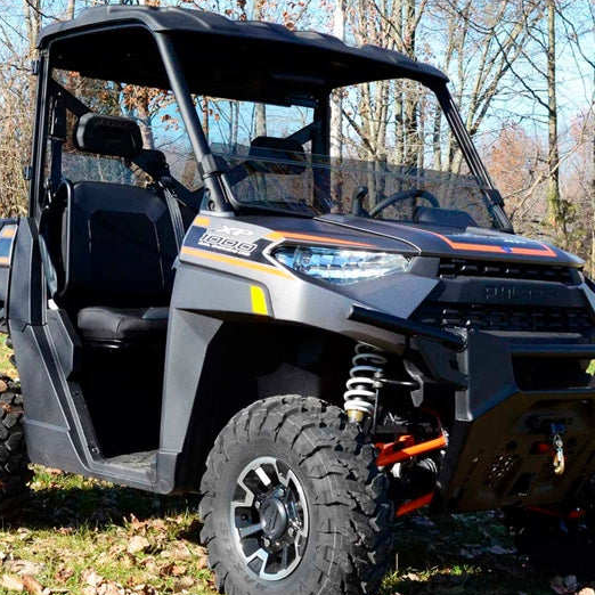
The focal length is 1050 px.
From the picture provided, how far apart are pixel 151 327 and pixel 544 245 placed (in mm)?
1884

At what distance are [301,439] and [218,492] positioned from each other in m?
0.51

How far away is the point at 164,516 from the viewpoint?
228 inches

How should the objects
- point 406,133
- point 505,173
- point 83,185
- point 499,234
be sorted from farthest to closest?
point 505,173 > point 406,133 > point 83,185 > point 499,234

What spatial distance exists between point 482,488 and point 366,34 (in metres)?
14.0

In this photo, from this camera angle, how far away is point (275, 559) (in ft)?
13.2

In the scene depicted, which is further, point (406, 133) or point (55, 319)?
point (406, 133)

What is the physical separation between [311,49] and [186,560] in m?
2.48

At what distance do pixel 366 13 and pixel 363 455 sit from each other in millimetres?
14672

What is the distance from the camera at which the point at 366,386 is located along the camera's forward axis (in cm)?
401

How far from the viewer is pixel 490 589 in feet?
15.7

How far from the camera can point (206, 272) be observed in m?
4.14

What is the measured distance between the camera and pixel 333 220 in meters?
4.30

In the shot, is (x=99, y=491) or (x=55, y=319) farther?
(x=99, y=491)

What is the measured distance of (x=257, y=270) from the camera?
3.88 meters

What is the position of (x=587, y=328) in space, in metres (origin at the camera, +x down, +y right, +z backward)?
(0.13, 1.20, -4.36)

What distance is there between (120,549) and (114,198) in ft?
5.85

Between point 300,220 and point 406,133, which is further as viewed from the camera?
point 406,133

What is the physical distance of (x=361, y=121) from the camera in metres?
17.2

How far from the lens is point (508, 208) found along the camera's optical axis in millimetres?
19226

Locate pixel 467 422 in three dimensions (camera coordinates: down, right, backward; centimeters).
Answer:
(44, 60, -371)

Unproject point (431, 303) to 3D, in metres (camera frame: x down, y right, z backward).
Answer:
(0.02, 0.49, -3.83)

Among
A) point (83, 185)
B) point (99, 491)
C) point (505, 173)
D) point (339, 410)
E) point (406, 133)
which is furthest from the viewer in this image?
point (505, 173)
